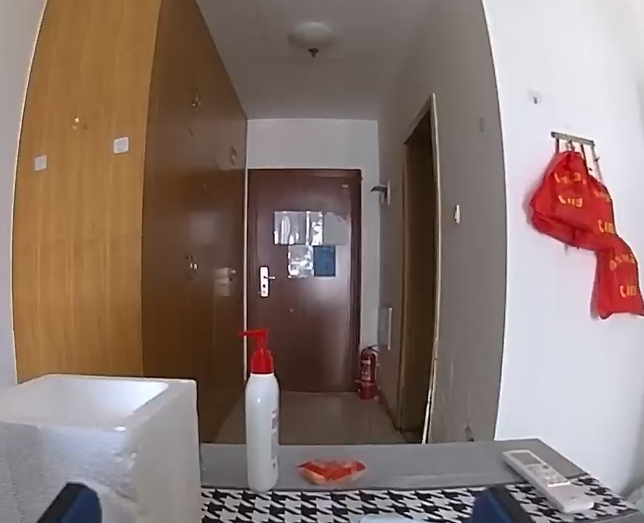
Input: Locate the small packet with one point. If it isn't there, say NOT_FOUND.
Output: (331, 469)
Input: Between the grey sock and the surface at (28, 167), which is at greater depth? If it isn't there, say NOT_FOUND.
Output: NOT_FOUND
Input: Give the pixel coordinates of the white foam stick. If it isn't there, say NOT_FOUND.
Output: NOT_FOUND
